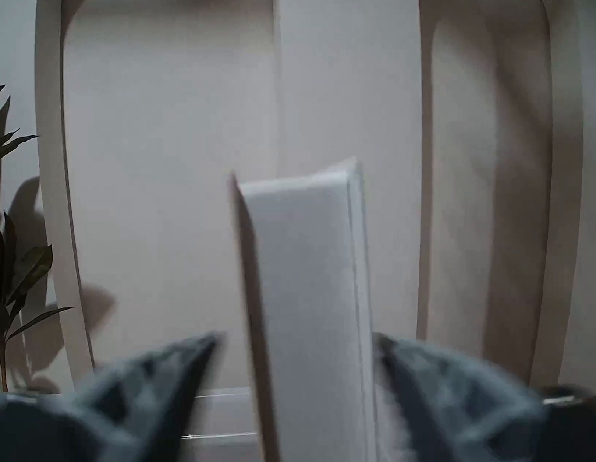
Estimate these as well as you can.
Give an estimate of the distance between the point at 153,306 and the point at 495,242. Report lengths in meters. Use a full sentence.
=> The point at 153,306 and the point at 495,242 are 1.52 m apart.
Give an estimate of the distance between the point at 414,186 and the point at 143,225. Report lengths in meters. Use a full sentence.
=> The point at 414,186 and the point at 143,225 are 1.02 m apart.
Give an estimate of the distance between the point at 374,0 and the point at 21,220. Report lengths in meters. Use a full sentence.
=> The point at 374,0 and the point at 21,220 are 1.38 m apart.
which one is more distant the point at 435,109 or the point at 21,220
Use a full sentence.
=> Of the point at 435,109 and the point at 21,220, the one farther from the camera is the point at 435,109.
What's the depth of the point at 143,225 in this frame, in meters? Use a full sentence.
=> Relative to the camera, the point at 143,225 sits at a depth of 1.33 m.
